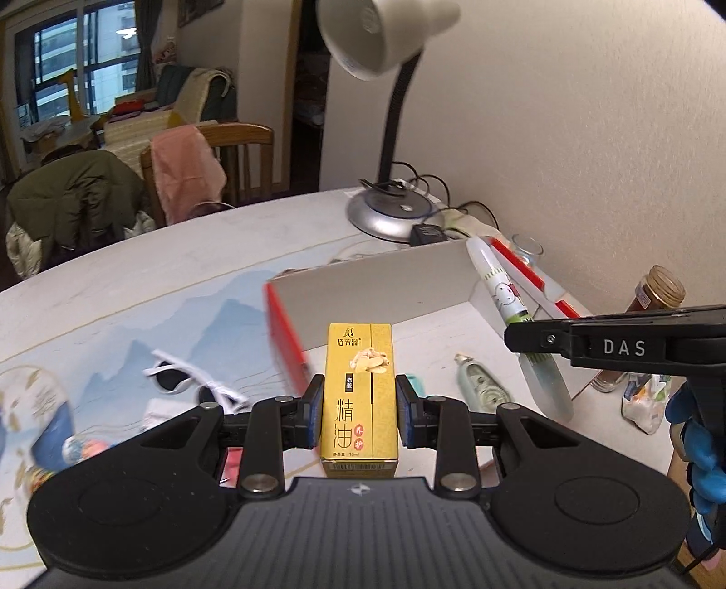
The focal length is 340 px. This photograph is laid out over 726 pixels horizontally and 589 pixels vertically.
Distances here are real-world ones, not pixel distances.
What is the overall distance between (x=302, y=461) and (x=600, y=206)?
24.18 inches

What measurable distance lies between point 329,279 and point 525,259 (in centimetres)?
31.9

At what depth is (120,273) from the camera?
43.4 centimetres

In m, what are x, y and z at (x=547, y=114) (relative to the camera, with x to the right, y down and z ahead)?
(0.354, -0.353, 0.495)

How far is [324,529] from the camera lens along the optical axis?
0.157 feet

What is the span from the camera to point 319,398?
0.410 feet

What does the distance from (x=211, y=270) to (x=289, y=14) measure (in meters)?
1.942

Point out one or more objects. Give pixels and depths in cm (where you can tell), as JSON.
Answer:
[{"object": "small bottle", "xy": [481, 385], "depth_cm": 35.0}, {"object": "pale table", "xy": [191, 254], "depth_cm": 48.5}, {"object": "yellow carton", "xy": [361, 399], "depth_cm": 13.3}, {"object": "brown jar", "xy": [654, 295]}]

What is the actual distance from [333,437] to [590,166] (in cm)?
62.2

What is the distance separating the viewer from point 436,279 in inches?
15.97

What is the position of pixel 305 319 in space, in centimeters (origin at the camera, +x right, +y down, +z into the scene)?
(-5.5, 1.7, 34.3)

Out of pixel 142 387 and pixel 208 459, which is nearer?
pixel 208 459

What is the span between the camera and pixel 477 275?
440 mm

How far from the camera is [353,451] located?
0.389ft

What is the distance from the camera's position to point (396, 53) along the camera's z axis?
0.969 feet

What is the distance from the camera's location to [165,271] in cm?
45.0

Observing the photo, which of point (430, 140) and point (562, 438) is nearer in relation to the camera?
point (562, 438)

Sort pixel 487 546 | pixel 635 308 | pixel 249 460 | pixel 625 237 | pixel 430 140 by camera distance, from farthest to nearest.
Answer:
1. pixel 430 140
2. pixel 625 237
3. pixel 635 308
4. pixel 249 460
5. pixel 487 546
